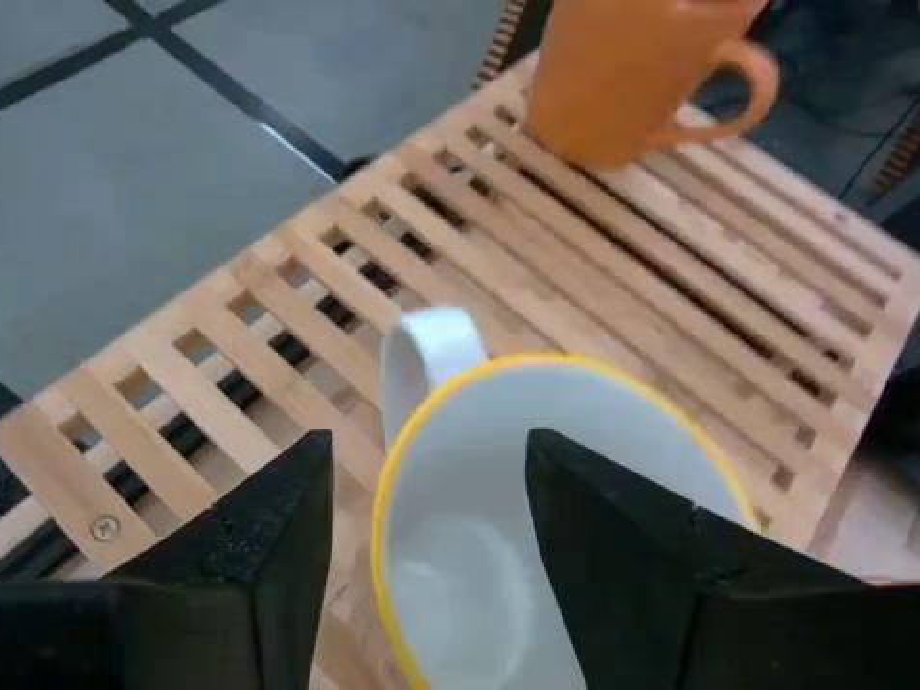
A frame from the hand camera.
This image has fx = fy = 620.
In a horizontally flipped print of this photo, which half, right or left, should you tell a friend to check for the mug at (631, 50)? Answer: left
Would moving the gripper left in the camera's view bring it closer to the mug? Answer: no
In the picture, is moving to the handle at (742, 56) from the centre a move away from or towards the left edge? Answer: away from
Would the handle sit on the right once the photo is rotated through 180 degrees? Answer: no
